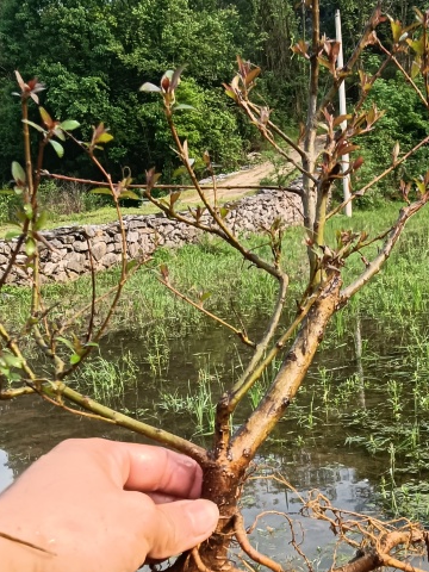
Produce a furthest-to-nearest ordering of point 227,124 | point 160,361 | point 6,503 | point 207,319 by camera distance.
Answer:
point 227,124 > point 207,319 > point 160,361 > point 6,503

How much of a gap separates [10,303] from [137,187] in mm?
10225

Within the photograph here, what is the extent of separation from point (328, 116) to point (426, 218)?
51.5ft

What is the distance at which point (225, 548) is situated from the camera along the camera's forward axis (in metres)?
1.74

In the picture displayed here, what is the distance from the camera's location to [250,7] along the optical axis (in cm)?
3202

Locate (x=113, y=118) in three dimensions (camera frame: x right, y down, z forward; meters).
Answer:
(-3.13, -5.20, 26.95)

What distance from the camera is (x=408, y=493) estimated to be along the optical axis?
12.4 ft

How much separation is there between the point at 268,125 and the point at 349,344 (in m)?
5.13

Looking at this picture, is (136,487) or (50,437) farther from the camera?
(50,437)

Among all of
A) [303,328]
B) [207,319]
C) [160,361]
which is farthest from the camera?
[207,319]

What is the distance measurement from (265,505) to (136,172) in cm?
2673

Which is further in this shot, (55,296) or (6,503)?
(55,296)

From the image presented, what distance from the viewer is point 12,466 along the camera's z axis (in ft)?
15.9

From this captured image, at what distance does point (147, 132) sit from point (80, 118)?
2127mm

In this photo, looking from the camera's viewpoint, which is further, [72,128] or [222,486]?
[222,486]

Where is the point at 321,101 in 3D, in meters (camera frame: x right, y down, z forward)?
(0.28, -0.48, 2.20)

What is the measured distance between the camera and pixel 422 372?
579 cm

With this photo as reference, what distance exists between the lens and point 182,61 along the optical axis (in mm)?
26365

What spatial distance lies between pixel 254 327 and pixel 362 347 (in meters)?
1.75

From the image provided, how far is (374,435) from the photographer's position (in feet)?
15.4

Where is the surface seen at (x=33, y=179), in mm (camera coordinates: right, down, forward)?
(-306, -177, 1455)

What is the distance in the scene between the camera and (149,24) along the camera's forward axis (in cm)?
2746

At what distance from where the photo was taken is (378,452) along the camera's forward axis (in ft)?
14.5
